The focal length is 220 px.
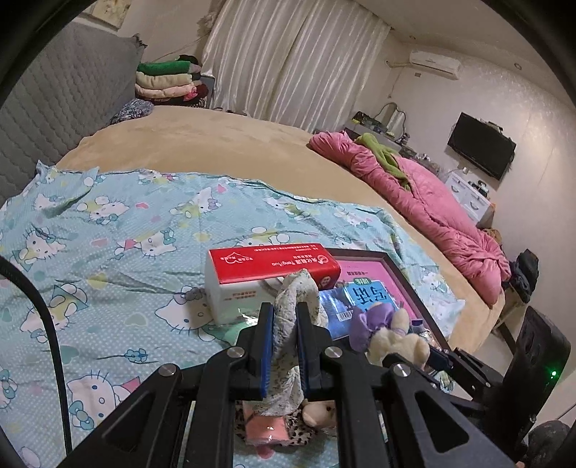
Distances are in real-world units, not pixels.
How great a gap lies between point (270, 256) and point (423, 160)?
2.770 m

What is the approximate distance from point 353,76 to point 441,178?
6.122ft

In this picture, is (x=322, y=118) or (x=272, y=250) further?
(x=322, y=118)

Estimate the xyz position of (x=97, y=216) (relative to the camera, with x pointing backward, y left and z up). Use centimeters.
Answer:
(-31.8, 37.2, 4.3)

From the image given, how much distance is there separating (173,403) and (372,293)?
1.387 ft

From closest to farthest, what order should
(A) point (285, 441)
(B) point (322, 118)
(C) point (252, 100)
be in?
(A) point (285, 441), (C) point (252, 100), (B) point (322, 118)

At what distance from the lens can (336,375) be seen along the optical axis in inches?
2.56

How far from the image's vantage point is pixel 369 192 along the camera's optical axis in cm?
96.4

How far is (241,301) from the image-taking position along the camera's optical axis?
24.6cm

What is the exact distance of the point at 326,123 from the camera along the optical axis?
294.2 centimetres

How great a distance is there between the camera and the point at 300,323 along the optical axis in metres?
0.095

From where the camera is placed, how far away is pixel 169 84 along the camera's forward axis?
1.234 meters

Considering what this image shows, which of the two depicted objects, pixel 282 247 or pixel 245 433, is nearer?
pixel 245 433

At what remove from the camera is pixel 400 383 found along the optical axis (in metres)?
0.055

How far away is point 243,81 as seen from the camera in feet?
7.110

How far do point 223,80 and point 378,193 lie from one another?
88.94 inches

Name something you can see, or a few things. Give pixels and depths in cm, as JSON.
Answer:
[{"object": "pink quilt", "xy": [425, 202], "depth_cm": 93.1}, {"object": "white floral scrunchie", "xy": [290, 306], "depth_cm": 10.9}, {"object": "Hello Kitty sheet", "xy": [125, 252], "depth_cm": 28.5}]

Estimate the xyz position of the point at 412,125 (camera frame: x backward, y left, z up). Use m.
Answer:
(-2.434, -1.690, 1.526)
